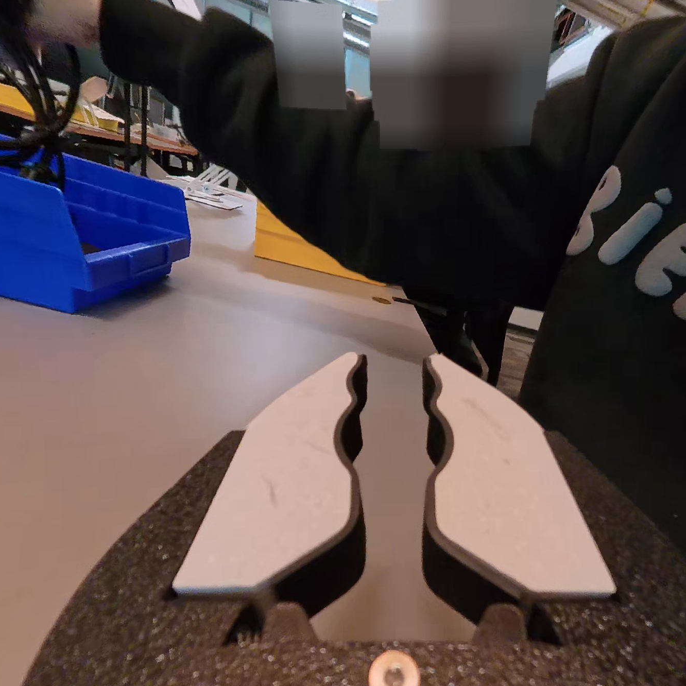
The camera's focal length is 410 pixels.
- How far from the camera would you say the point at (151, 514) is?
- 7.6 cm
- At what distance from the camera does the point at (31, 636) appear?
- 14.9 cm
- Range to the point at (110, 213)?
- 57.1 cm
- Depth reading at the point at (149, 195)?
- 56.3 cm
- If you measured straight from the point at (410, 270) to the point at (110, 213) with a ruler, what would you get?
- 38.4 cm
